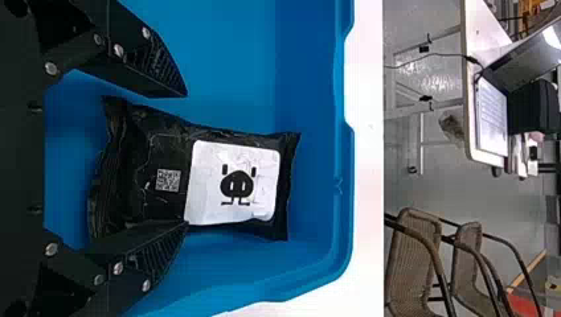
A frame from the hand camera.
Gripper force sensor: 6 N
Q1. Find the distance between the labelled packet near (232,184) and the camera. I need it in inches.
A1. Roughly 7.8 inches.

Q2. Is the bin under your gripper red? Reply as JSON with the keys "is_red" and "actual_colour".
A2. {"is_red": false, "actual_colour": "blue"}

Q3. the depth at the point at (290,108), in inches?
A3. The point at (290,108) sits about 10.3 inches away.

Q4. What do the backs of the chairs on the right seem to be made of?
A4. Woven wicker or rattan

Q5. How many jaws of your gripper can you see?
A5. I can see two gripper jaws.

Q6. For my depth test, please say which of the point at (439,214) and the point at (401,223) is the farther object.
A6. It would be the point at (439,214).

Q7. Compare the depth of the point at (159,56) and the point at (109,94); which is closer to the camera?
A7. The point at (159,56) is in front.

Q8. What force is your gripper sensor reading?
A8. 6 N

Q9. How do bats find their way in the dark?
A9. Many bats use echolocation, making high-pitched calls and listening for the echoes.

